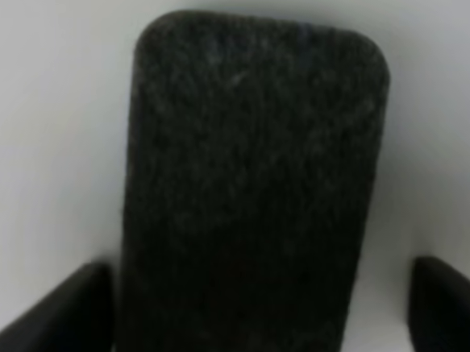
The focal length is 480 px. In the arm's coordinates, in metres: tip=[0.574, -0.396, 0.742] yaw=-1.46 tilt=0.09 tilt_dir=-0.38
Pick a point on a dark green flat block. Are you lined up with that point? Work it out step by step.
Dark green flat block: pixel (254, 151)
Going straight down, the gripper lands at: (265, 287)
Error right in the image ~ -0.002 m
Error up in the image ~ 0.035 m
Image right, in the arm's axes = (cos(yaw), sin(yaw)) = (cos(-1.46), sin(-1.46)) = (0.111, -0.994)
Image up, in the arm's axes = (-sin(yaw), cos(yaw)) = (0.994, 0.111)
Move = error right * image right + error up * image up = -0.002 * (0.111, -0.994) + 0.035 * (0.994, 0.111) = (0.035, 0.006) m
Goal = tip + move = (0.574, -0.396) + (0.035, 0.006) = (0.609, -0.390) m
Length of the move = sqrt(0.035**2 + 0.006**2) = 0.036 m
Lined up (within 0.02 m)? 0.036 >= 0.02, so no
